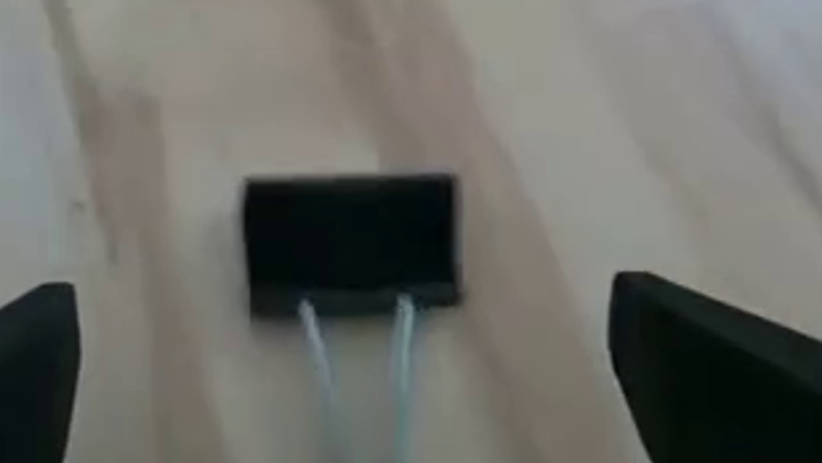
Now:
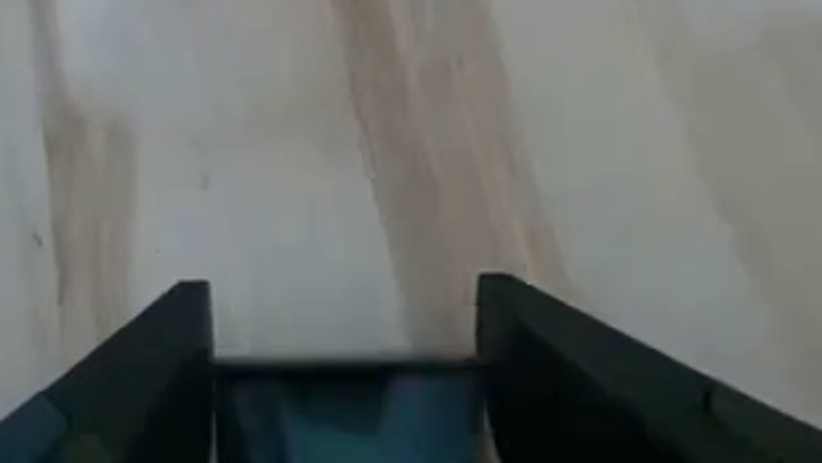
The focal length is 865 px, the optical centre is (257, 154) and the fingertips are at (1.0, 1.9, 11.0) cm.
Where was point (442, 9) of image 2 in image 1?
[409, 3]
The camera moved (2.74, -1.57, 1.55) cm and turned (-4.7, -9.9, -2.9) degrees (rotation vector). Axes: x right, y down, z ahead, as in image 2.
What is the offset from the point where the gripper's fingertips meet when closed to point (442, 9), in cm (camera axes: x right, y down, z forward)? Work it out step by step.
Match in image 1: (409, 3)
Lens distortion: small
Corrected for the turn = (409, 3) rotated by (4.7, 9.9, 2.9) degrees = (584, -68)
Disparity in x = 584 − 442 = 142 px
Pixels from centre = 584 − 257 = 327 px
Depth = (focal length × move right − pixels from centre × move ahead) ÷ disparity = (865 × 2.74 − 327 × 1.55) ÷ 142 = (2370.1 − 506.85) ÷ 142 = 1863.25 ÷ 142 = 13.1 cm
Right of the camera = (x − centre x) × depth ÷ focal length = (442 − 257) × 13.1 ÷ 865 = 2.8 cm
Down from the camera = (y − centre y) × depth ÷ focal length = (9 − 154) × 13.1 ÷ 865 = -2.2 cm
From the fingertips = (right, down, depth) − fingertips = (2.8, -2.2, 13.1) − (1.0, 1.9, 11.0) = (1.8, -4.1, 2.1) cm
Between the fingers? no
